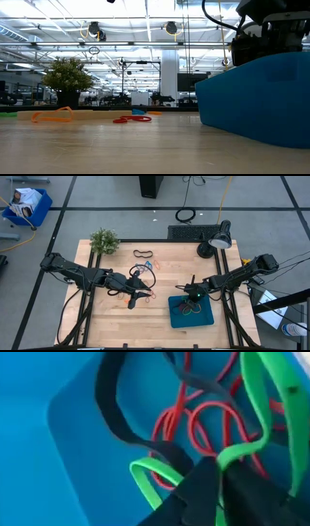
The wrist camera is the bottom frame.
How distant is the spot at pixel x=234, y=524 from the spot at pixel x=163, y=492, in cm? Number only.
8.3
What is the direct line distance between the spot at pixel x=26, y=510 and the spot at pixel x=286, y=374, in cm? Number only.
16.8
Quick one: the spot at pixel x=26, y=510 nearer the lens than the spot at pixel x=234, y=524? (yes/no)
no
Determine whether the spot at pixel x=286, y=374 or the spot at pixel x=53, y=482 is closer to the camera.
spot at pixel x=286, y=374
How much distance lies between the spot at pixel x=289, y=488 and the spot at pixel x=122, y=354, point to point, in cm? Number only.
11.5
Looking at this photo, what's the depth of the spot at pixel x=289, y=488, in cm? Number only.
12.8
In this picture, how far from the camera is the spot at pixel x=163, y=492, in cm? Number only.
16.8
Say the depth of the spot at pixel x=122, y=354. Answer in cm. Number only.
17.7
